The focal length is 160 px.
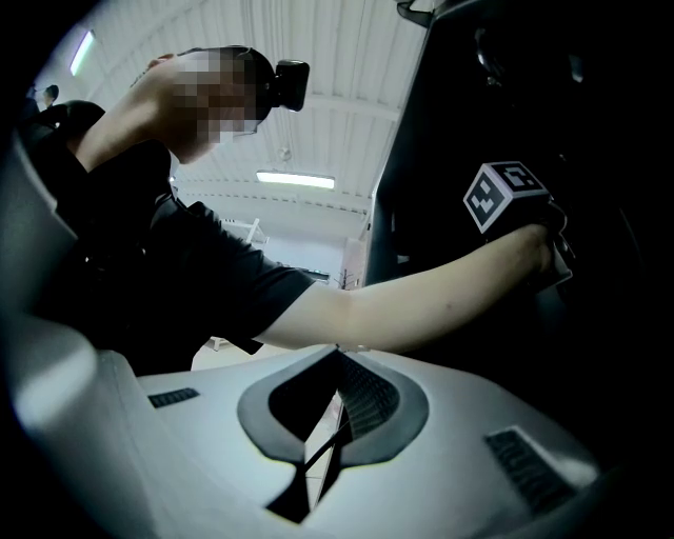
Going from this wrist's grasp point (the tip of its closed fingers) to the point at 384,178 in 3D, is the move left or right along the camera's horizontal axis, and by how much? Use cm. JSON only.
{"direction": "right", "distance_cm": 10.0}

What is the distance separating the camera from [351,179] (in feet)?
7.68

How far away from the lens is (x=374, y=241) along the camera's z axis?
28.3 cm

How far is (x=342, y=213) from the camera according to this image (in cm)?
304.7

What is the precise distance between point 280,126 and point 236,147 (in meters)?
0.89

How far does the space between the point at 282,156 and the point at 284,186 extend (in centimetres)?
99.6

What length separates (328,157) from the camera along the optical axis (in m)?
2.02

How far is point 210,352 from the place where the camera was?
62.55 inches

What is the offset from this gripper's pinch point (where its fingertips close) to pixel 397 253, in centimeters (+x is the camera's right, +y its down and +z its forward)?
(11.5, -7.7, 16.8)

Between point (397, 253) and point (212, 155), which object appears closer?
point (397, 253)

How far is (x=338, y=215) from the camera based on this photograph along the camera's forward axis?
3.05 metres

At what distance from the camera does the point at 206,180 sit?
253.6 cm

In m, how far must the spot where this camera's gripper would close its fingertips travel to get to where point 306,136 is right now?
2.45

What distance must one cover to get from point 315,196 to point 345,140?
47.99 inches

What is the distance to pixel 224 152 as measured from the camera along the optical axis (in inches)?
76.70

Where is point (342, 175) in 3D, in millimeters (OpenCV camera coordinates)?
(82, -1432, 2286)

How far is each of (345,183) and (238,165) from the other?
1925 mm

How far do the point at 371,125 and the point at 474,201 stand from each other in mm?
2087

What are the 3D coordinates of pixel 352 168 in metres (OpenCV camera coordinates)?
(0.220, -1.463, 2.152)

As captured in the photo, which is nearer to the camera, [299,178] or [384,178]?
[384,178]

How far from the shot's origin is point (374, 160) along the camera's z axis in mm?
1951

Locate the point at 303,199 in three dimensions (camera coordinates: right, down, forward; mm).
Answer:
(-655, -1303, 2910)

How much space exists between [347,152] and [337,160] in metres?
0.20
